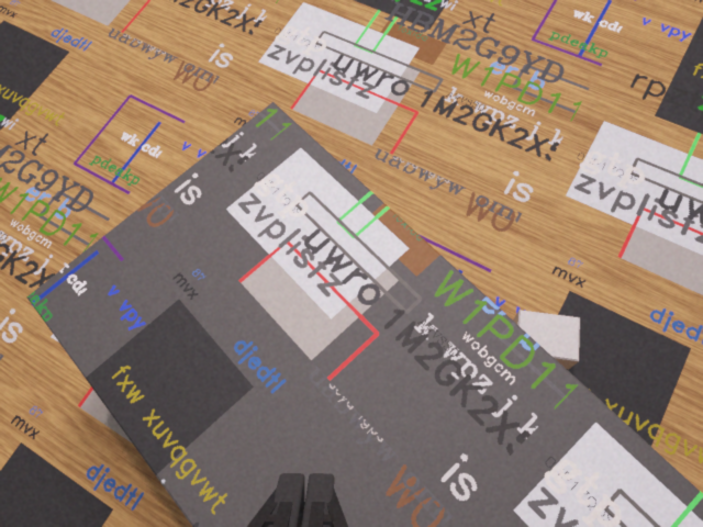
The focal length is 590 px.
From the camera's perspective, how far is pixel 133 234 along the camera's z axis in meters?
0.246

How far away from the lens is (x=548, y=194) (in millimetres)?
335

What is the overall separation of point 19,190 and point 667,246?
1.251 ft

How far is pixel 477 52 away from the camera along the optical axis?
0.376 metres

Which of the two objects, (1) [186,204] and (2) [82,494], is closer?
(1) [186,204]

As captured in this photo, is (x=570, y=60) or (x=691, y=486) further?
(x=570, y=60)

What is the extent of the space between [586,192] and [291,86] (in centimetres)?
19.1

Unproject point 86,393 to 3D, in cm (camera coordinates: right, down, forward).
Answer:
(-14.2, 7.0, 31.7)

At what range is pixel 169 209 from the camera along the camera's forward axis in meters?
0.249

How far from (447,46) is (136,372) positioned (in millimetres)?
278

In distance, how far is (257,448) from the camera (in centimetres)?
21.0

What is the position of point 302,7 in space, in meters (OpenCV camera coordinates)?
(-0.033, -0.174, 0.402)

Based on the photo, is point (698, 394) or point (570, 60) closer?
point (698, 394)

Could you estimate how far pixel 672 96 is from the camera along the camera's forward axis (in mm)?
351

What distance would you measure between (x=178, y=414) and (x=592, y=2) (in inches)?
13.93

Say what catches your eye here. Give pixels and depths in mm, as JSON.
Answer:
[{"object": "box", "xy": [335, 359], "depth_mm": 219}, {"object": "block", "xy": [553, 334], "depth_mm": 286}]

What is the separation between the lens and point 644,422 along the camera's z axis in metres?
0.287

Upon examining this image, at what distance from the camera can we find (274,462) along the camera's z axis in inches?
8.18
